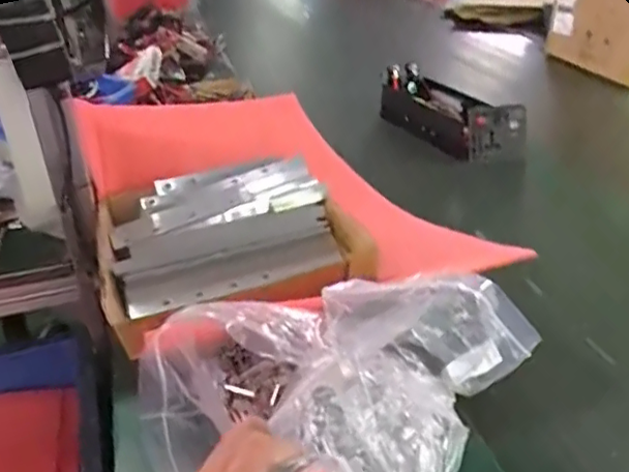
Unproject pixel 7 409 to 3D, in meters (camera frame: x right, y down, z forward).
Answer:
(-0.393, 0.222, 0.793)

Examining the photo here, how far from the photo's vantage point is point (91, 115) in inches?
26.45

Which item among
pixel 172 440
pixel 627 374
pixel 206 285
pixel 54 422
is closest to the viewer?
pixel 172 440

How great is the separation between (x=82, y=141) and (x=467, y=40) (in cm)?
109.4

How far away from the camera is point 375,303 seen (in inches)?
16.65

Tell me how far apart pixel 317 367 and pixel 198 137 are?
545mm

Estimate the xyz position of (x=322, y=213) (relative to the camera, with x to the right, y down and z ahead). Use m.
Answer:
(0.008, -0.023, 0.631)

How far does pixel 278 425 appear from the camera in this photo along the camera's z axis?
1.314 ft

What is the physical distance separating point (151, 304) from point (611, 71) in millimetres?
984

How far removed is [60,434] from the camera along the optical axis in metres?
0.732

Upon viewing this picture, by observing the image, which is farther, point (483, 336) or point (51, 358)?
point (51, 358)

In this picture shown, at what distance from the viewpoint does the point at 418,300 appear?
1.400 feet

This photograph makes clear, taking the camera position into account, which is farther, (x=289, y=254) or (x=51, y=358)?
(x=51, y=358)

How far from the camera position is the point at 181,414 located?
426 mm

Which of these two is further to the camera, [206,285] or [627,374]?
[627,374]

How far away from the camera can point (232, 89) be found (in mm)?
1093

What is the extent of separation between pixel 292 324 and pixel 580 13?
1.035 metres

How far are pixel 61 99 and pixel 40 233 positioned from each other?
235mm

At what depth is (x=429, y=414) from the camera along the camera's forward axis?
393 mm

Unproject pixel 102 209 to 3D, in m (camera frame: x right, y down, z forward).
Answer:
(-0.263, -0.033, 0.768)

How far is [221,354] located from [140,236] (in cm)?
19.5

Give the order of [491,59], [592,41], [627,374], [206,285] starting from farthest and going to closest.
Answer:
1. [491,59]
2. [592,41]
3. [627,374]
4. [206,285]

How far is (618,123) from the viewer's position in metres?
1.185
